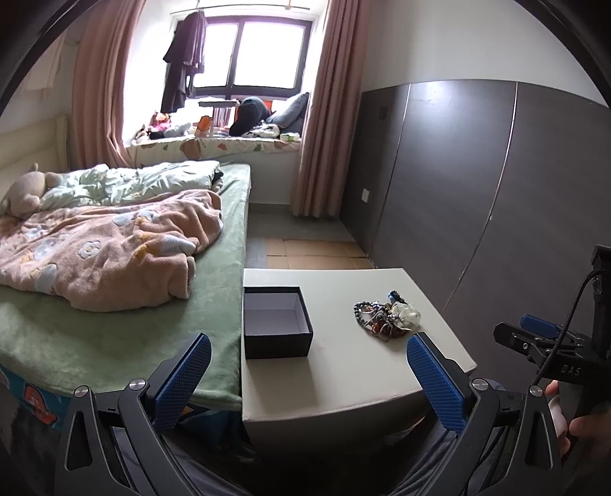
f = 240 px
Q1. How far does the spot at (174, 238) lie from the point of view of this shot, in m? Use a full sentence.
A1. The spot at (174, 238) has a depth from the camera of 0.460 m.

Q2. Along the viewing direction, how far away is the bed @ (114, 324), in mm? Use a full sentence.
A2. The bed @ (114, 324) has a depth from the camera of 323 mm.

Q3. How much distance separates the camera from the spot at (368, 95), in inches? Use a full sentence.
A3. The spot at (368, 95) lies at roughly 55.6 in from the camera.

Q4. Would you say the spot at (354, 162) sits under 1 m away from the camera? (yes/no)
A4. no

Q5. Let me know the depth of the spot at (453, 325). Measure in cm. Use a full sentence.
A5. The camera is separated from the spot at (453, 325) by 79.6 cm.

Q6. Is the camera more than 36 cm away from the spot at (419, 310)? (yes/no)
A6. yes

